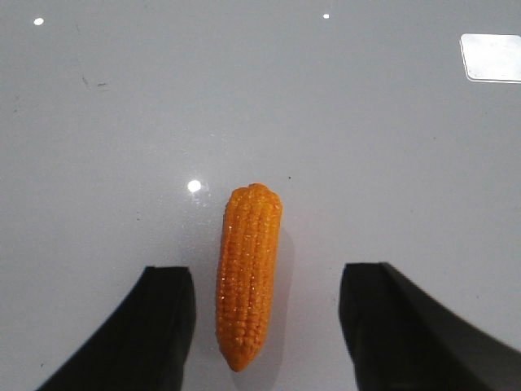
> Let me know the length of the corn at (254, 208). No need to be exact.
Tip to tip, the corn at (254, 208) measures about 14cm.
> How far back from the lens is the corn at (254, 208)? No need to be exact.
The scene depth at the corn at (254, 208) is 31cm.
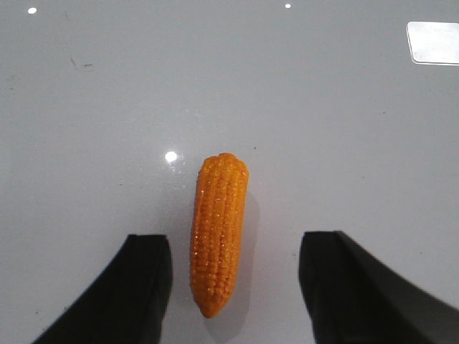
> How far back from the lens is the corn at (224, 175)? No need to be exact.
The scene depth at the corn at (224, 175) is 30cm.
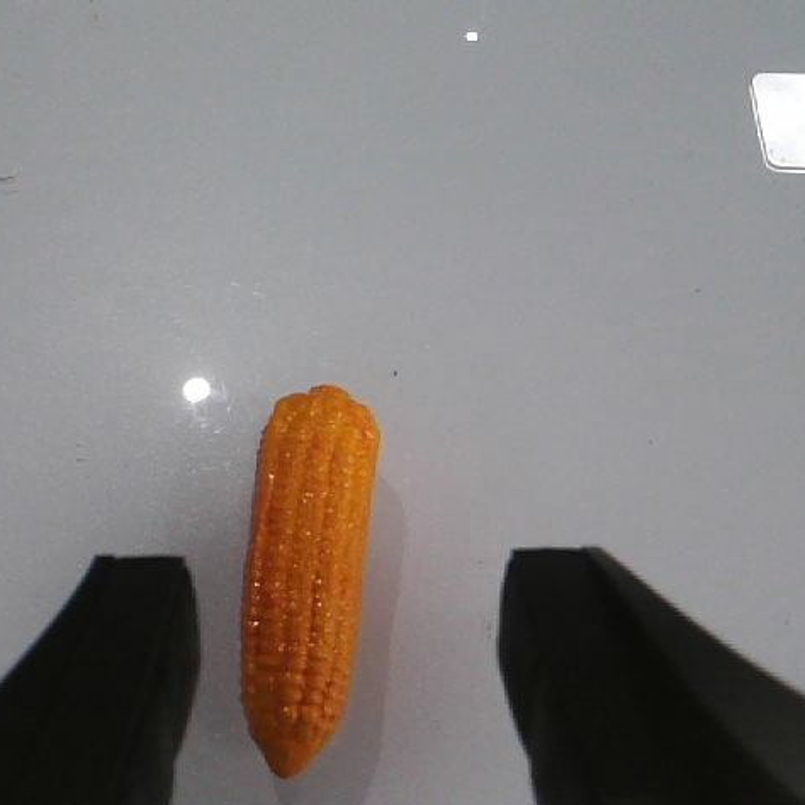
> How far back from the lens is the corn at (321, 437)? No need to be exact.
The scene depth at the corn at (321, 437) is 31cm.
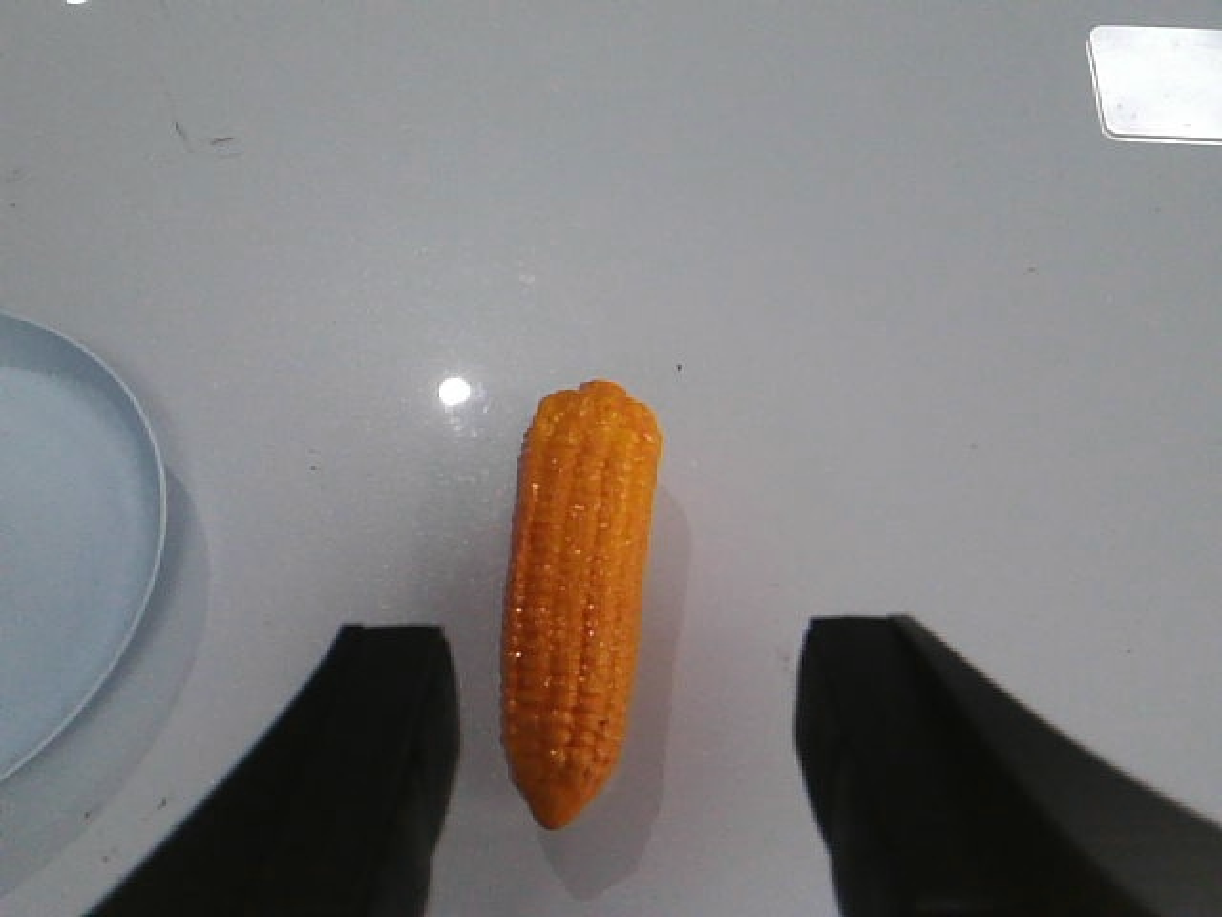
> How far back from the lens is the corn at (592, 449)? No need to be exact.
The scene depth at the corn at (592, 449) is 29cm.
